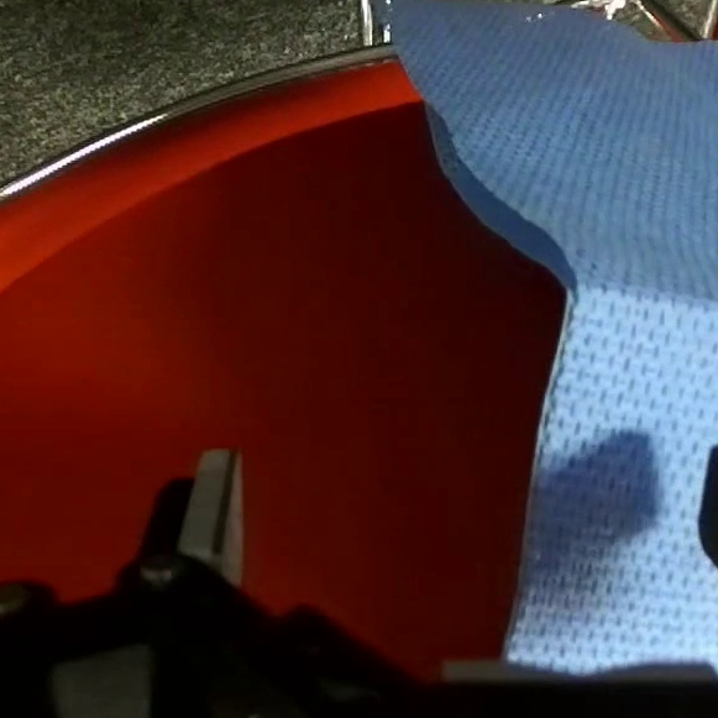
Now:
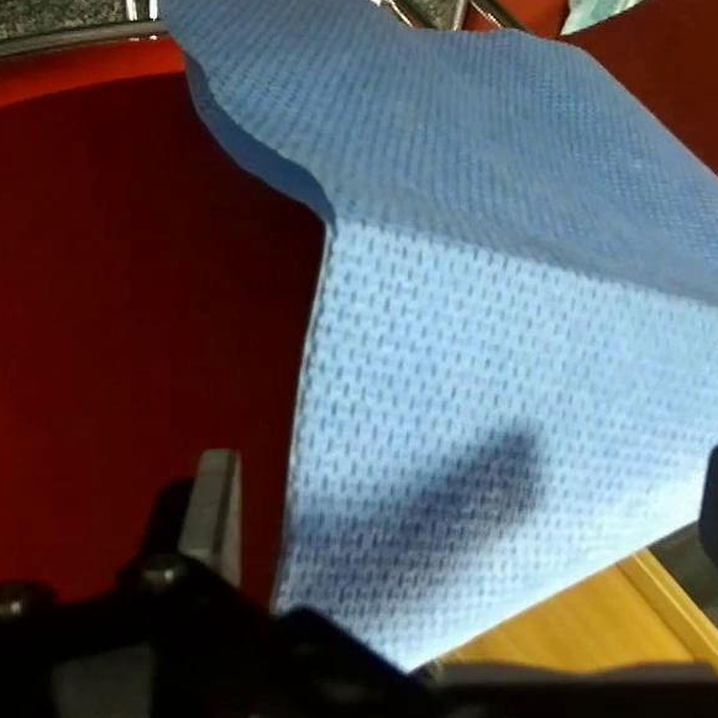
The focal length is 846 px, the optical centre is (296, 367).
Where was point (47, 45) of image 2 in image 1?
[295, 75]
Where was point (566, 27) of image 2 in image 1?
out of view
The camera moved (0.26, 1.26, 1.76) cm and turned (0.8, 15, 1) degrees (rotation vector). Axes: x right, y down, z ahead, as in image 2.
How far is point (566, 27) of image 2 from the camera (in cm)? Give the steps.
Match in image 1: out of view, so can't triangulate
Depth by eye ~ 56.5 cm
